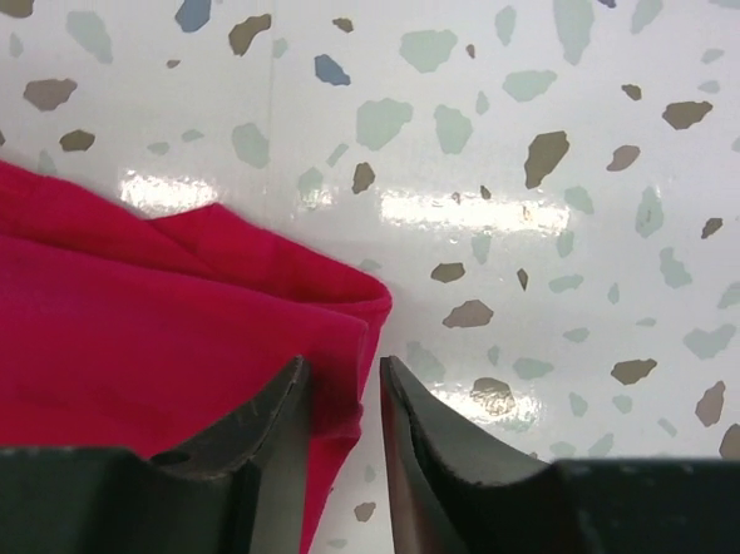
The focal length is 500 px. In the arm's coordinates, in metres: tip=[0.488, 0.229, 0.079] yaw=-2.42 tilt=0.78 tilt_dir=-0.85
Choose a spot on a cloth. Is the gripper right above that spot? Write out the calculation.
Cloth: pixel (97, 325)
Spot straight below the gripper: (344, 360)
Gap right in the picture ≈ -0.087 m
Gap up in the picture ≈ 0.010 m
Picture right, in the arm's axes = (cos(yaw), sin(yaw)) = (cos(-2.42), sin(-2.42)) = (-0.751, -0.661)
Picture up, in the arm's axes = (-sin(yaw), cos(yaw)) = (0.661, -0.751)
Move = gap right × picture right + gap up × picture up = -0.087 × (-0.751, -0.661) + 0.010 × (0.661, -0.751) = (0.072, 0.050) m
Goal = tip + move = (0.488, 0.229) + (0.072, 0.050) = (0.560, 0.279) m
Distance to move = √(0.072² + 0.050²) = 0.088 m
Lined up (within 0.02 m)? 0.088 ≥ 0.02, so no
